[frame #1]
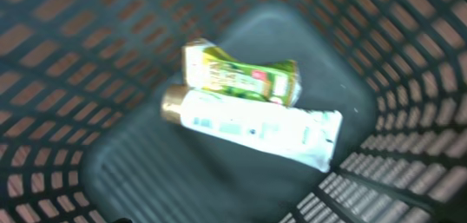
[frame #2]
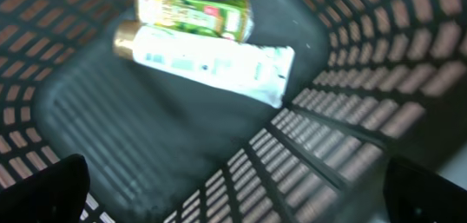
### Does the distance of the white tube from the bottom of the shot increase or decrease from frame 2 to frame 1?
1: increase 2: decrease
2

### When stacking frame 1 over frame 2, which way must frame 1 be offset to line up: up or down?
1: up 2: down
1

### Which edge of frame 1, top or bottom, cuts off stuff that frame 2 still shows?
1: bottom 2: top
1

